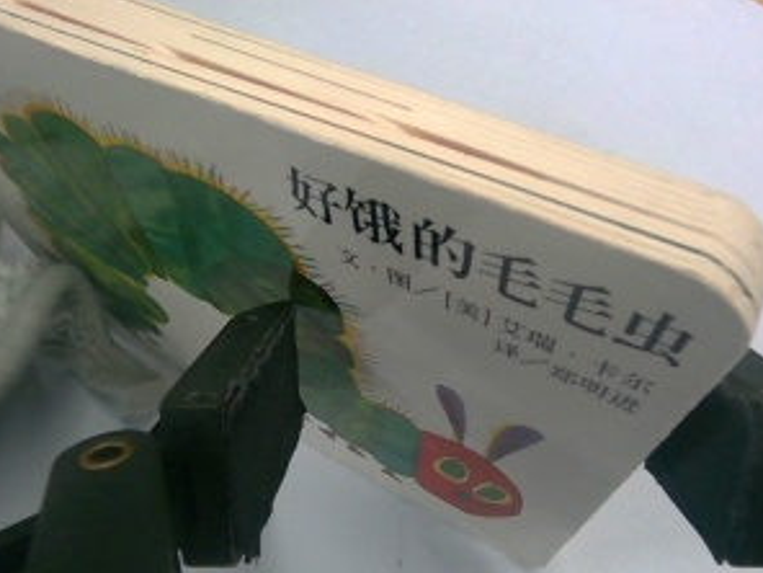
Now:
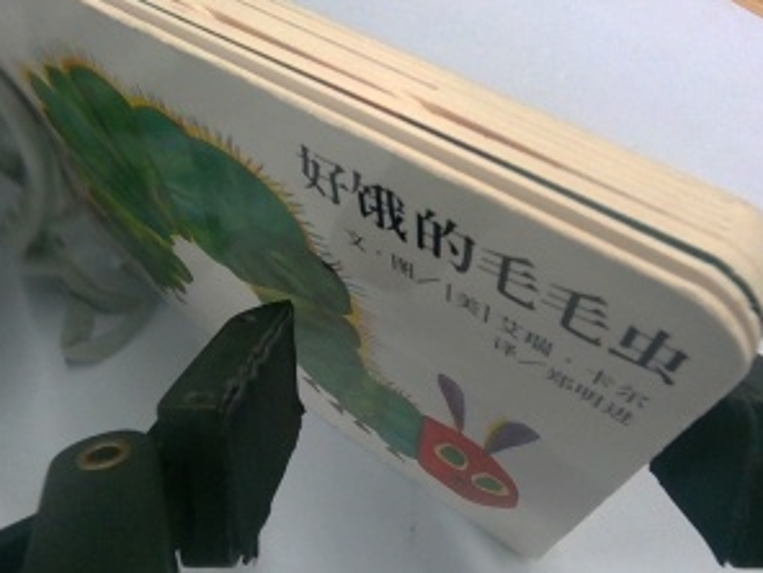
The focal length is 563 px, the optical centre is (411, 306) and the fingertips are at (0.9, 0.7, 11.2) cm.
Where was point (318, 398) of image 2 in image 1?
[308, 426]
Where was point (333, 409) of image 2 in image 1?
[324, 435]
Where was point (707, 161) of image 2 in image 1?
[712, 166]
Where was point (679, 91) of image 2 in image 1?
[684, 93]
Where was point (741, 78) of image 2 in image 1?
[750, 78]
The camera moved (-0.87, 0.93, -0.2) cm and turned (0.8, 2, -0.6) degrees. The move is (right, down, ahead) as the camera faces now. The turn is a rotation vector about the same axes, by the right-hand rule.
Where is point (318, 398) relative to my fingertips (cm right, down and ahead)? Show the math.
Match in image 1: (308, 426)
Lens distortion: small
With the camera's turn undone = (308, 426) rotated by (-0.8, -2, 0.6) degrees = (286, 434)
Shift in y = 434 − 398 = 36 px
Pixels from centre = 434 − 306 = 128 px
Depth = (focal length × move down − pixels from centre × move ahead) ÷ shift = (563 × 0.93 − 128 × (-0.2)) ÷ 36 = (523.59 − (-25.6)) ÷ 36 = 549.19 ÷ 36 = 15.3 cm
Right of the camera = (x − centre x) × depth ÷ focal length = (318 − 411) × 15.3 ÷ 563 = -2.5 cm
Down from the camera = (y − centre y) × depth ÷ focal length = (398 − 306) × 15.3 ÷ 563 = 2.5 cm
From the fingertips = (right, down, depth) − fingertips = (-2.5, 2.5, 15.3) − (0.9, 0.7, 11.2) = (-3.4, 1.8, 4.1) cm
Would the fingertips close on that exact spot? no
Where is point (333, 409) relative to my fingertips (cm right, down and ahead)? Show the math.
Match in image 1: (324, 435)
Lens distortion: small
With the camera's turn undone = (324, 435) rotated by (-0.8, -2, 0.6) degrees = (302, 443)
Shift in y = 443 − 409 = 34 px
Pixels from centre = 443 − 306 = 137 px
Depth = (focal length × move down − pixels from centre × move ahead) ÷ shift = (563 × 0.93 − 137 × (-0.2)) ÷ 34 = (523.59 − (-27.4)) ÷ 34 = 550.99 ÷ 34 = 16.2 cm
Right of the camera = (x − centre x) × depth ÷ focal length = (333 − 411) × 16.2 ÷ 563 = -2.2 cm
Down from the camera = (y − centre y) × depth ÷ focal length = (409 − 306) × 16.2 ÷ 563 = 3.0 cm
From the fingertips = (right, down, depth) − fingertips = (-2.2, 3.0, 16.2) − (0.9, 0.7, 11.2) = (-3.1, 2.3, 5.0) cm
Would the fingertips close on that exact spot? no
